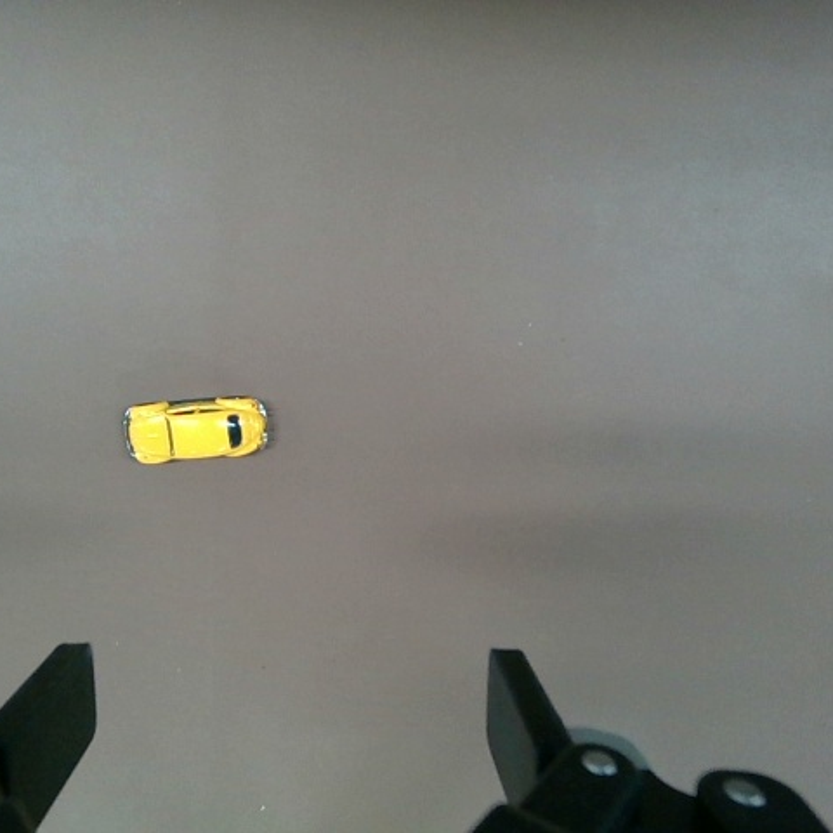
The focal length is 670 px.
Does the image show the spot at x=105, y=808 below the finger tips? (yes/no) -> Yes
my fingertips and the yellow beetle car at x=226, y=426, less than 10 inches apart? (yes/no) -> No
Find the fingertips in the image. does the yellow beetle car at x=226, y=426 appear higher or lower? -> Higher
